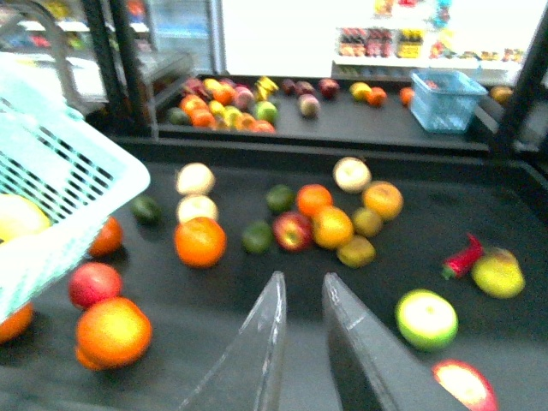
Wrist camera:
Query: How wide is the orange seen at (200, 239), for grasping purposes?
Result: About 3.9 inches.
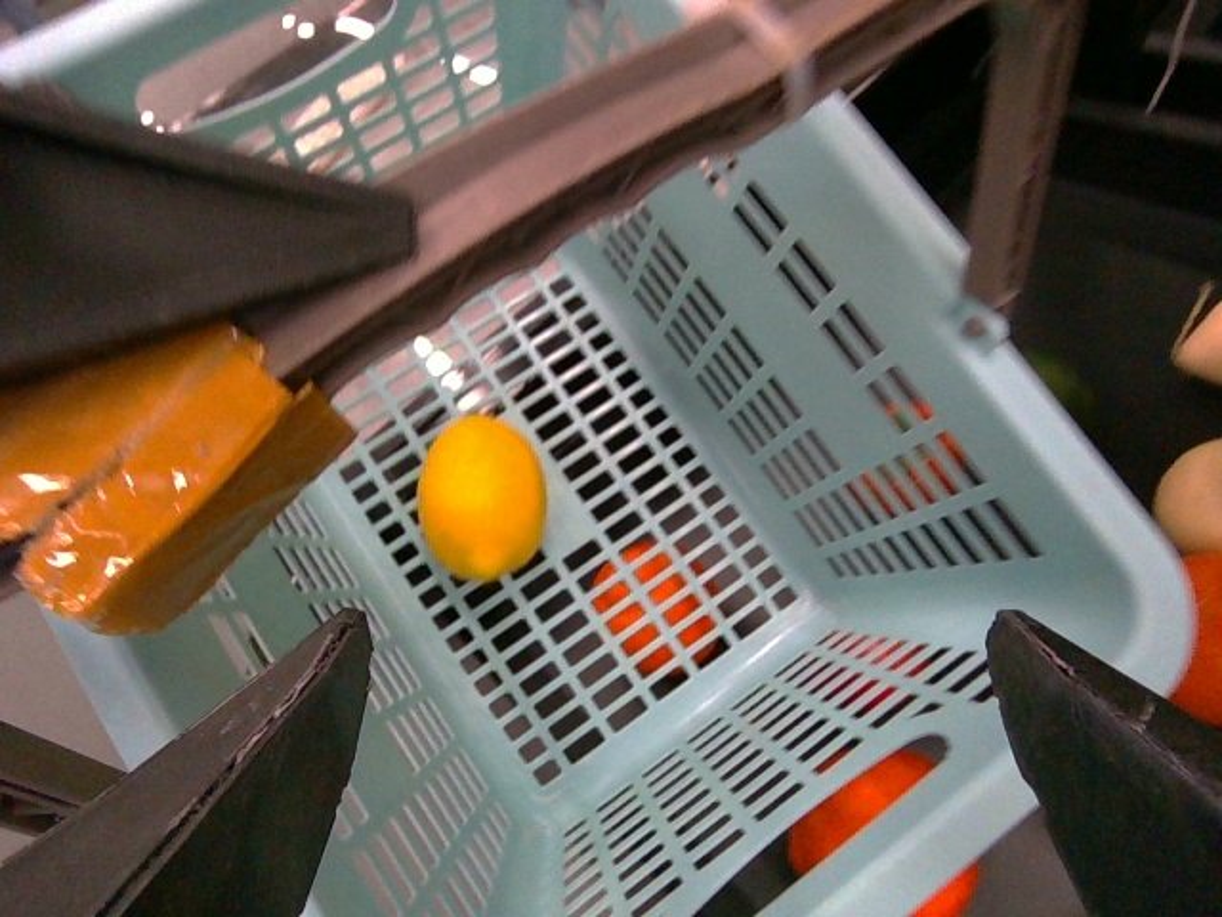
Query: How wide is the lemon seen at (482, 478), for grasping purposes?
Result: About 2.5 inches.
